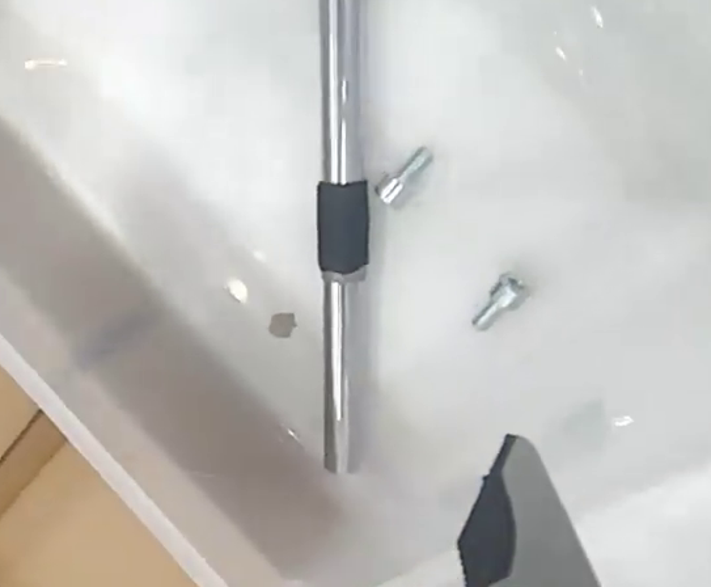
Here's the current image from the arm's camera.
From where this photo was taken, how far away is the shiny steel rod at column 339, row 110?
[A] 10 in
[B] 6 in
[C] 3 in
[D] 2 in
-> [A]
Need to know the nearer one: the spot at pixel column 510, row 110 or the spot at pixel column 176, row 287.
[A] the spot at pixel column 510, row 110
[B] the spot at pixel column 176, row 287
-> [A]
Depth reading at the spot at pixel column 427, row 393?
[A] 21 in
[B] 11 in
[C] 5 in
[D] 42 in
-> [B]
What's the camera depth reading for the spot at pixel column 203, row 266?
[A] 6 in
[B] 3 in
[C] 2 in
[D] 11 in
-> [D]
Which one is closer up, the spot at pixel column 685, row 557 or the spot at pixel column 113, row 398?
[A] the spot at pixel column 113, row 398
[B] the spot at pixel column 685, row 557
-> [A]
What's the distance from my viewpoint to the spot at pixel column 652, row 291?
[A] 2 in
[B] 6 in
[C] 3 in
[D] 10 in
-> [D]
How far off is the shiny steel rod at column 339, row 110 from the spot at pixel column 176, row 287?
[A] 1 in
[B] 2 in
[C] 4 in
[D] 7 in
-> [C]
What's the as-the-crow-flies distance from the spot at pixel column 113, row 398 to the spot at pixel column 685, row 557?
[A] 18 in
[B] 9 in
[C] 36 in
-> [B]
